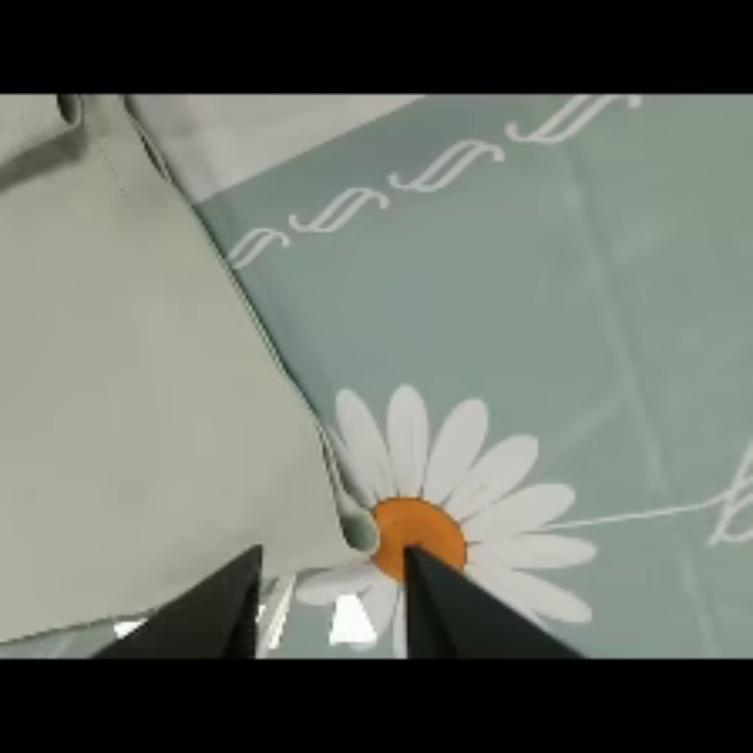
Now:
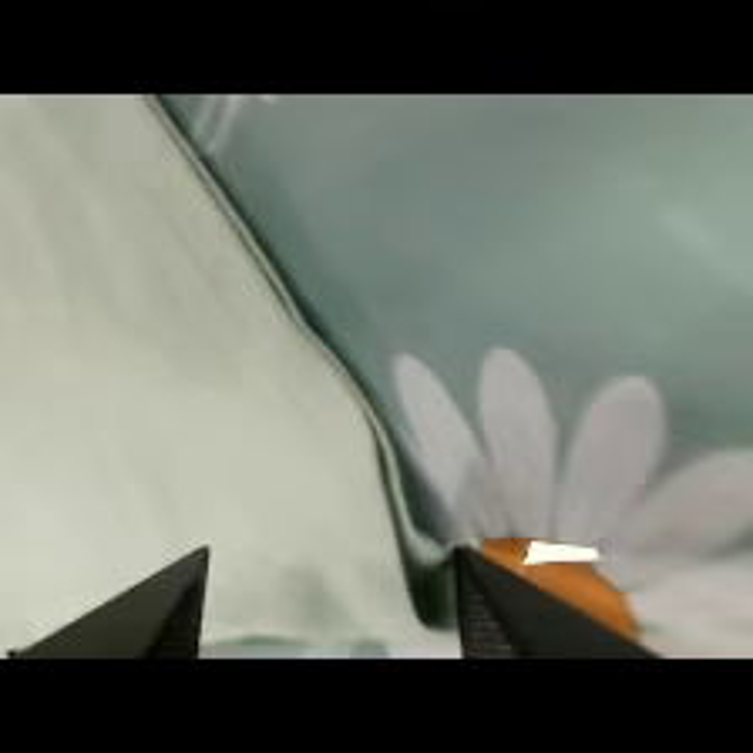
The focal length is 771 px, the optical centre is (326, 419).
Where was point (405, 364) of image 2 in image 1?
[345, 394]
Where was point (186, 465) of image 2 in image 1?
[164, 469]
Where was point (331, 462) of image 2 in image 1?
[284, 458]
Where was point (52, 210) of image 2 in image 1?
[104, 287]
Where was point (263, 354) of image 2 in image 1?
[249, 388]
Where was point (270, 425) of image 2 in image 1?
[243, 435]
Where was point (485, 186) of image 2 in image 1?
[402, 301]
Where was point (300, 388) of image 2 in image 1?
[271, 409]
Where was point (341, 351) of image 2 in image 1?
[305, 386]
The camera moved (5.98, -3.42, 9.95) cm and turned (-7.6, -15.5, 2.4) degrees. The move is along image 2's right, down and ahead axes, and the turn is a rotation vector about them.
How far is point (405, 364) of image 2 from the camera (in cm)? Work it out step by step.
Match in image 1: (345, 394)
Lens distortion: small
With the camera's turn undone = (345, 394) rotated by (7.6, 15.5, -2.4) degrees = (559, 281)
Disparity in x = 559 - 405 = 154 px
Pixels from centre = 559 - 326 = 233 px
Depth = (focal length * move right - pixels from centre * move ahead) / disparity = (771 * 5.98 - 233 * 9.95) / 154 = (4610.58 - 2318.35) / 154 = 2292.23 / 154 = 14.9 cm
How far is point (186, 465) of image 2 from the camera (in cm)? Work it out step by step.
Match in image 1: (164, 469)
Lens distortion: small
With the camera's turn undone = (164, 469) rotated by (7.6, 15.5, -2.4) degrees = (375, 368)
Disparity in x = 375 - 186 = 189 px
Pixels from centre = 375 - 326 = 49 px
Depth = (focal length * move right - pixels from centre * move ahead) / disparity = (771 * 5.98 - 49 * 9.95) / 189 = (4610.58 - 487.55) / 189 = 4123.03 / 189 = 21.8 cm
